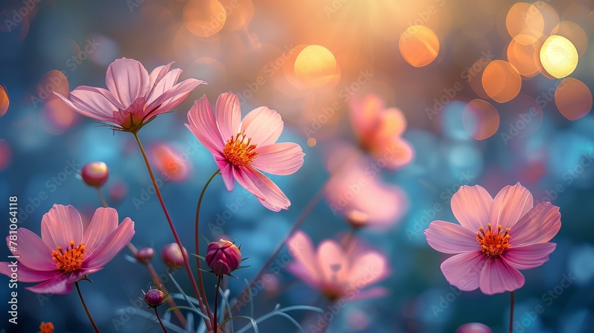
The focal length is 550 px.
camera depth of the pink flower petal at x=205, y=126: 27.0 centimeters
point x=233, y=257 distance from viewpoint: 24.6 centimeters
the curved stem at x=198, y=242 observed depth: 26.9 centimeters
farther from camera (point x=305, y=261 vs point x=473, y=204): Point x=305, y=261
